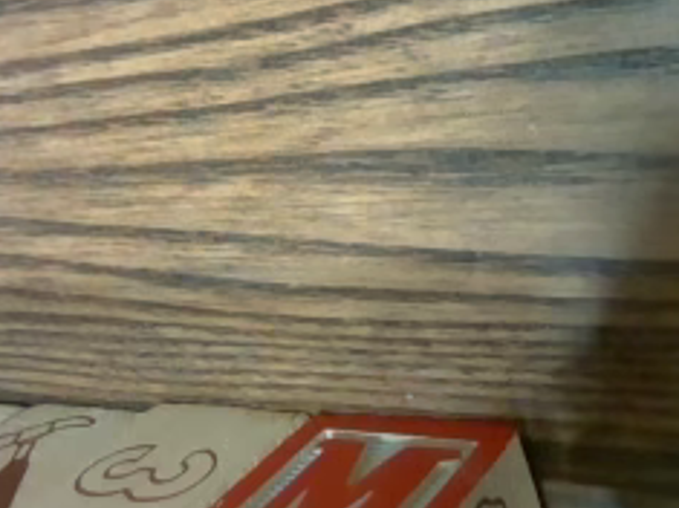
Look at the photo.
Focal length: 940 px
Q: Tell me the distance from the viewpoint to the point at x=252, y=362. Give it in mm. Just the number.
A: 126
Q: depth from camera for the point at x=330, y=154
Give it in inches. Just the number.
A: 4.1
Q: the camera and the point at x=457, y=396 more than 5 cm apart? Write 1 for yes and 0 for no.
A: 1
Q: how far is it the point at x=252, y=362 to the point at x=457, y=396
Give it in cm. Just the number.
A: 3.1
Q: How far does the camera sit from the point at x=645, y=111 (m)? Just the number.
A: 0.079
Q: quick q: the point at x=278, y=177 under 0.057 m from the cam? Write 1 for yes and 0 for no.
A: 0
